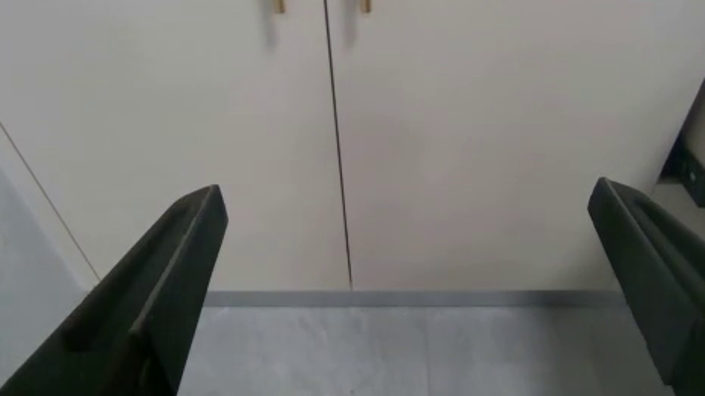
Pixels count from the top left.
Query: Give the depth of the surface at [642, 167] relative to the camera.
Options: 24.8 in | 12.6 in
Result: 24.8 in
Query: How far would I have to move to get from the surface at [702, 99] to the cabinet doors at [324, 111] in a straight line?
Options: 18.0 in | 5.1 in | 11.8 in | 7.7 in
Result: 18.0 in
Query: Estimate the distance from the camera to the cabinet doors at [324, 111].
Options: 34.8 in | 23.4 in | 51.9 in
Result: 23.4 in
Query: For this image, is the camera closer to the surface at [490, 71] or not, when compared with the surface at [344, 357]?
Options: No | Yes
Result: Yes
